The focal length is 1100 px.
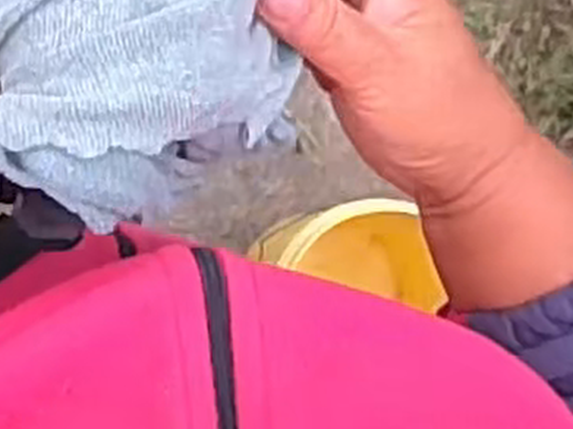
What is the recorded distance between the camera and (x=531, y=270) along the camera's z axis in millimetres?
427

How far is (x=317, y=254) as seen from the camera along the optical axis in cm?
119.1

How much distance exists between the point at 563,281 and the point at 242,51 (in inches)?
6.00

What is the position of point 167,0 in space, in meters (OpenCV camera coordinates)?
(-0.036, -0.065, 0.335)

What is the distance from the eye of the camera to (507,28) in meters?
1.52

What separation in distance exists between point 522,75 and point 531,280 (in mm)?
1141

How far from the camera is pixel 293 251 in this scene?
1.20m

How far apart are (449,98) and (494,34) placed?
115.3 centimetres

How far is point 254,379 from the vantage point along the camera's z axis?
0.34m

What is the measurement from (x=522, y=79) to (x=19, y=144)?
1.28 meters

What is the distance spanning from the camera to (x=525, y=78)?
152.9cm

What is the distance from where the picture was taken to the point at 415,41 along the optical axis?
40.2 centimetres

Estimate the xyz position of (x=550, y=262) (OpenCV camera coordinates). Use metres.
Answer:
(0.097, 0.018, 0.424)

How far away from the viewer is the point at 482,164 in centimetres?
41.7

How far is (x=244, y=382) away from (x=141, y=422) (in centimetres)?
3.7

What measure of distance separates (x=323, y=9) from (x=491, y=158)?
0.285 ft

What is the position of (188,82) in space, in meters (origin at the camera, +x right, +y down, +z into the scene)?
(-0.030, -0.040, 0.335)

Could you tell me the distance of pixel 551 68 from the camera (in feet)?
5.04
